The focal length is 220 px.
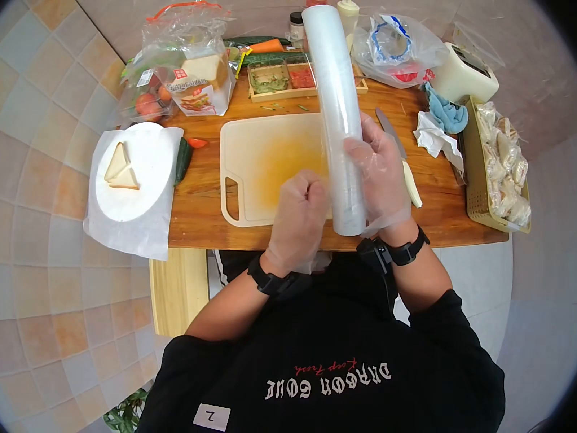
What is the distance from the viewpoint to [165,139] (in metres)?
0.434

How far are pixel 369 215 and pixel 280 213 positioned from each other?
4.74 inches

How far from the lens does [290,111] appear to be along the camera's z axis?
0.466 meters

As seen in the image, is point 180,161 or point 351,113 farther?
point 180,161

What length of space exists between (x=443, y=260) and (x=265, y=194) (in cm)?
126.1

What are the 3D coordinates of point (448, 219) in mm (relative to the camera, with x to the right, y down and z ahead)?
(382, 7, 429)

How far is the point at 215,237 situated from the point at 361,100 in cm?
47.8

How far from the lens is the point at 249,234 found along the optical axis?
0.424 metres

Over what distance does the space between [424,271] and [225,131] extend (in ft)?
1.567

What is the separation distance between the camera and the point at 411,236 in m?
0.276

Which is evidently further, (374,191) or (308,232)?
(308,232)

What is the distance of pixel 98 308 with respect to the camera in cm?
48.8

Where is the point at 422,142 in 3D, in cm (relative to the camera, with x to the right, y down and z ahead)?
(31.9, -17.4, 43.5)

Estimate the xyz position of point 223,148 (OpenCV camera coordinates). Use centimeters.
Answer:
(-13.7, -14.7, 44.9)

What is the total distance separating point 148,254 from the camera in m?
0.414

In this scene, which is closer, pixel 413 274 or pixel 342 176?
pixel 342 176

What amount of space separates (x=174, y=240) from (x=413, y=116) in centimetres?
65.4

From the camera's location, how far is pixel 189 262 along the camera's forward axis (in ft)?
2.286

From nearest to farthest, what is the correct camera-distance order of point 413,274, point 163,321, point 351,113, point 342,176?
point 351,113 → point 342,176 → point 413,274 → point 163,321

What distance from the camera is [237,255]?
0.568m

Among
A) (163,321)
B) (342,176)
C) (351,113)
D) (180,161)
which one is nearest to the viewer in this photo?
(351,113)

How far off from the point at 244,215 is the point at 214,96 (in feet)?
0.877

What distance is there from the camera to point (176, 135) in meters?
0.432
